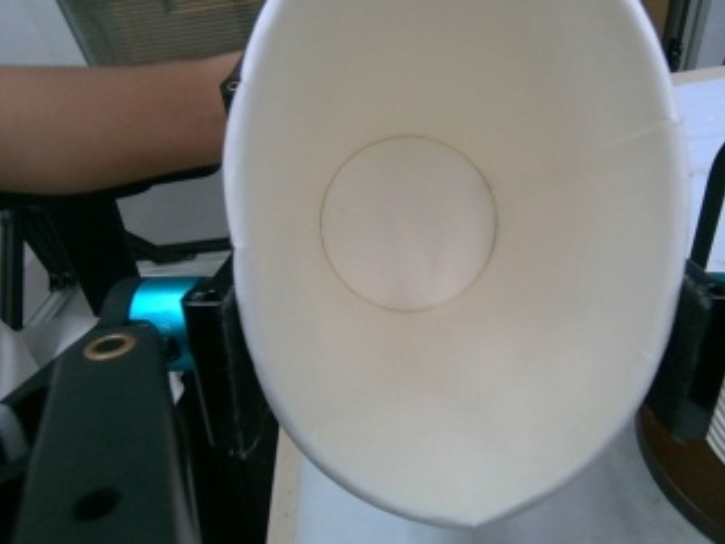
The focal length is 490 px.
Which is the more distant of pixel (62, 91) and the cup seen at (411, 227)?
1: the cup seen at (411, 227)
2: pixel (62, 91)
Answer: 2
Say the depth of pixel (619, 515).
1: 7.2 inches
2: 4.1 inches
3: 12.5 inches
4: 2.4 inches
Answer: 1
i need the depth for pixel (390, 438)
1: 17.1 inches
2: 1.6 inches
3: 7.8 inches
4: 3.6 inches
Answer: 4
